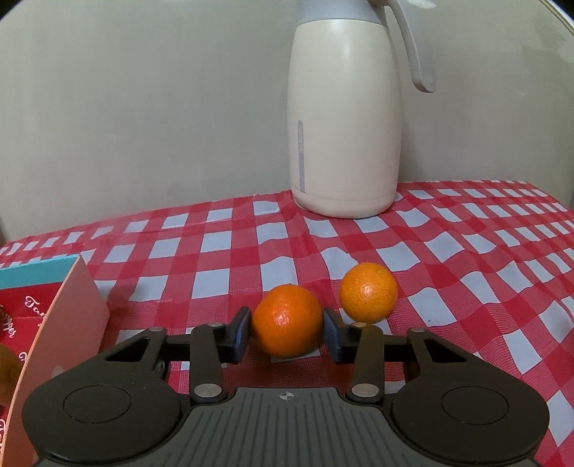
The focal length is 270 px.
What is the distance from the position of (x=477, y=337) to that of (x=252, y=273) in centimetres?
18.0

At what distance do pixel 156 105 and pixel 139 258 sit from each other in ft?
0.72

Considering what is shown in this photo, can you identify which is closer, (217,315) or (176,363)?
(176,363)

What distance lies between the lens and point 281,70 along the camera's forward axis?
307 mm

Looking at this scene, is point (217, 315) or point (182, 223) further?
point (182, 223)

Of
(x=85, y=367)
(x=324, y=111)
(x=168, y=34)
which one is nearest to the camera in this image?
(x=85, y=367)

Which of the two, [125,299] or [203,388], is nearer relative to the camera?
[203,388]

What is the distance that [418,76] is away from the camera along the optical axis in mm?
168

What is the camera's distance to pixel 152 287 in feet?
0.68

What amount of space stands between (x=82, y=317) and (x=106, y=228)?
8.48 inches

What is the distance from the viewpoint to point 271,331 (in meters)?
0.13

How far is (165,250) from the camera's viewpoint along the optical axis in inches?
10.03

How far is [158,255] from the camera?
24.8 centimetres

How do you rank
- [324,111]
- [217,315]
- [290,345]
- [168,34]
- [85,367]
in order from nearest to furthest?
[85,367], [290,345], [217,315], [324,111], [168,34]

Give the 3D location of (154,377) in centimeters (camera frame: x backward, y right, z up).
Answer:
(-6.2, -3.7, -3.6)

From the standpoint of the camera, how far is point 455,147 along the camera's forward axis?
39.2 centimetres

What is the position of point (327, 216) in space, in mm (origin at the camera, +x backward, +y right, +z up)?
(-287, 45, 35)

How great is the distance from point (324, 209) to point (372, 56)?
16.8 centimetres

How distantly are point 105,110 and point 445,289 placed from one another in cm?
46.8

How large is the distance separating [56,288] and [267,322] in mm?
174

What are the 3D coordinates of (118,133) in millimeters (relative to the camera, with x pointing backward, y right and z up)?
(-312, -246, 169)

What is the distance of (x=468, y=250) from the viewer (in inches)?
8.38

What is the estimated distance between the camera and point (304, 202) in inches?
11.62
